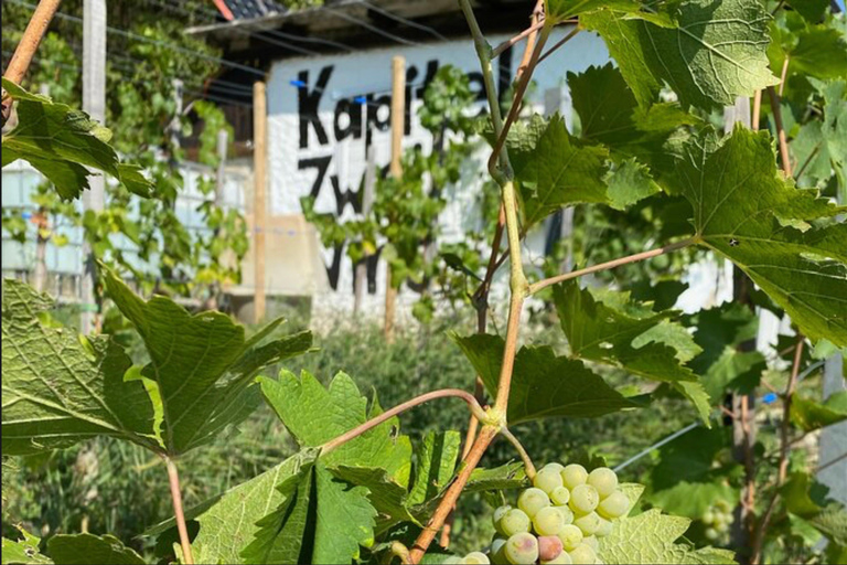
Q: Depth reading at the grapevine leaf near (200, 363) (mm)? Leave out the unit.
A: 669
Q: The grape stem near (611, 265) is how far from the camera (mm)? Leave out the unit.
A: 838
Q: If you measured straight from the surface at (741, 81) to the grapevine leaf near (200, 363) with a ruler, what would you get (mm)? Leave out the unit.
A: 341
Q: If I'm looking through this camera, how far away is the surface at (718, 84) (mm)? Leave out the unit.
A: 796
